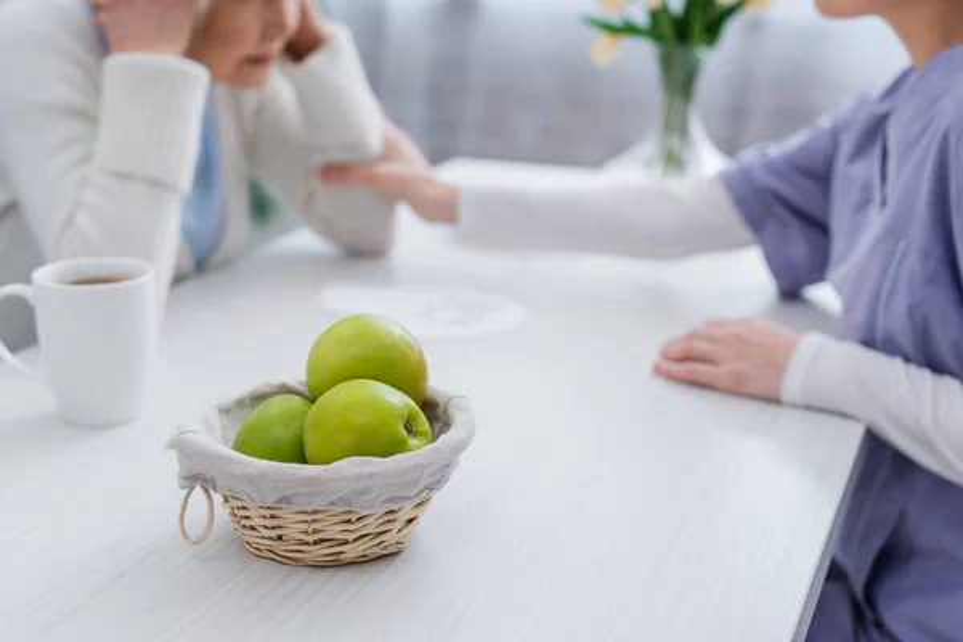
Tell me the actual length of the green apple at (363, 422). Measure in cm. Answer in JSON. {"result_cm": 7.5}
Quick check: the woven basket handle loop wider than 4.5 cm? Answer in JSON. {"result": false}
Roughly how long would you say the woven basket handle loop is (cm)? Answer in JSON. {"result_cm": 3.7}
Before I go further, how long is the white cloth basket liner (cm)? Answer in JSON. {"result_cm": 16.8}
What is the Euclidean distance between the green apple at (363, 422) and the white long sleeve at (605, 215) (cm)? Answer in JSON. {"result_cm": 76.7}
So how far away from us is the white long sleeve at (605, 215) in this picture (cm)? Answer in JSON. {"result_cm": 173.5}
